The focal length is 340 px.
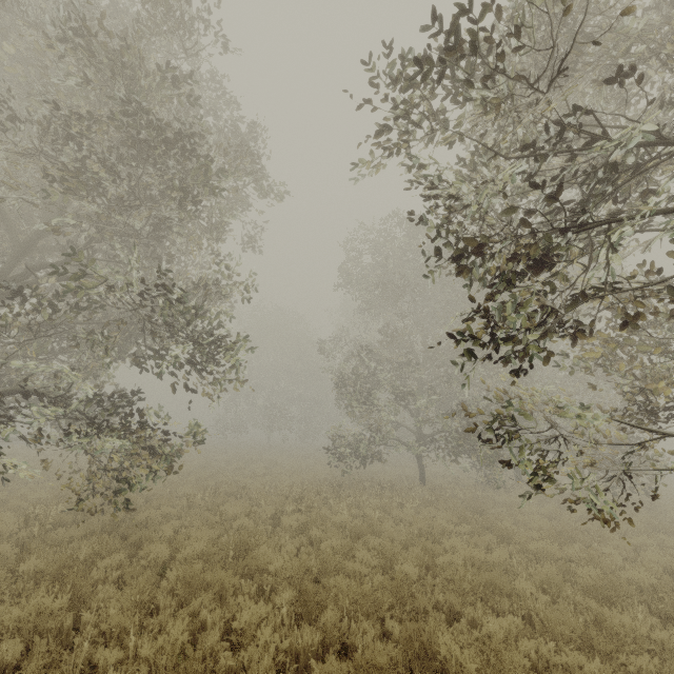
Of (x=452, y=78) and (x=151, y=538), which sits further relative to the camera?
(x=151, y=538)

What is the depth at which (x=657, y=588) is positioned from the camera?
6578 mm

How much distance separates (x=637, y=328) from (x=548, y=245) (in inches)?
47.0

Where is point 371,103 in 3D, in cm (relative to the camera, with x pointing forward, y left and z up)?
(376, -38, 260)

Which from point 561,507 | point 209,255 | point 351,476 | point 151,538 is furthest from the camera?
point 351,476

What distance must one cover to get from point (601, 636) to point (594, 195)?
6370 mm

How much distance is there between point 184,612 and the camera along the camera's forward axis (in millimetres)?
4801

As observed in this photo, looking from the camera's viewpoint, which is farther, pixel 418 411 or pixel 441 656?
pixel 418 411

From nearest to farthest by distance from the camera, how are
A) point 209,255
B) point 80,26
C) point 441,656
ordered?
point 441,656
point 80,26
point 209,255

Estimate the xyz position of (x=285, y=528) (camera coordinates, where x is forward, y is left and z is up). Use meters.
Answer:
(9.37, 1.42, -5.31)

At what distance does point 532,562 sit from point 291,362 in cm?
3442

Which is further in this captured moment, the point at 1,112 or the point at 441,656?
the point at 1,112

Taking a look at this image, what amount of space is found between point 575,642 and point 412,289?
13.3m

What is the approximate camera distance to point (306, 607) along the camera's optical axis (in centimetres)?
534

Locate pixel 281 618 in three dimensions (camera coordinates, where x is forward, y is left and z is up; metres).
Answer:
(5.38, 0.88, -4.50)

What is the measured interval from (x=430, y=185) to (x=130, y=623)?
6.76 metres

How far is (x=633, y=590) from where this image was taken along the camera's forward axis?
6.56 m

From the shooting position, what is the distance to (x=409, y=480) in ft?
58.3

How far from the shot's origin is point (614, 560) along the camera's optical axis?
27.1 feet

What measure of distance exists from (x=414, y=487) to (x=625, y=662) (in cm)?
1166

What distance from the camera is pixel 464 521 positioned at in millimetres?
10969

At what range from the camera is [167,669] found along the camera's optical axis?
4.08m
